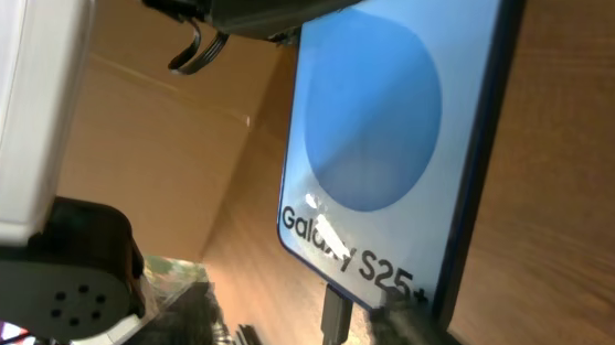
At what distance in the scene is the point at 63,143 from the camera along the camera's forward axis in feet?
0.734

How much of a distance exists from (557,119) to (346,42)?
0.282m

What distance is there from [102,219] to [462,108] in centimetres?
28.1

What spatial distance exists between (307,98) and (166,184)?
2.692 ft

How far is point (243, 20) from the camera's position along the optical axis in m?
0.125

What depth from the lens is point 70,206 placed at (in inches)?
10.69

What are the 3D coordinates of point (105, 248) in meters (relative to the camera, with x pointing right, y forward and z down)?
(-0.145, 0.252, 0.054)

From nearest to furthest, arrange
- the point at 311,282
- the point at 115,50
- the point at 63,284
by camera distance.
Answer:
the point at 63,284 < the point at 311,282 < the point at 115,50

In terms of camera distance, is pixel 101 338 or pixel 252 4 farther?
pixel 101 338

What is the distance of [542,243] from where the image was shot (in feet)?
0.956

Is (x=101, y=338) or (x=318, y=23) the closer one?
(x=318, y=23)

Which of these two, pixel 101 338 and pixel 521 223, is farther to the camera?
pixel 521 223

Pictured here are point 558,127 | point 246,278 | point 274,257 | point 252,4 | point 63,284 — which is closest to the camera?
point 252,4

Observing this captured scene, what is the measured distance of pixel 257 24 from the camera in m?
0.126

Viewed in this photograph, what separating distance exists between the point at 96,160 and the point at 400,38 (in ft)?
2.829

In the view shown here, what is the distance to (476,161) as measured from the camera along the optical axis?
0.082 meters

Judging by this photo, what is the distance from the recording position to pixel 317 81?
12.6cm

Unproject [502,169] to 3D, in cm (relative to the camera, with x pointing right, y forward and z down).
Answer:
(18.2, 33.7, -0.3)

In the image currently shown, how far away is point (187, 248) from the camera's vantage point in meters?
0.933

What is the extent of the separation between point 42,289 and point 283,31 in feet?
0.727

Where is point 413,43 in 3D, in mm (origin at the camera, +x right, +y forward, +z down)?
(28, 94, -34)

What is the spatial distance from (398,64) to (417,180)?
32 millimetres

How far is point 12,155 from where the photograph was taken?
20.2 centimetres
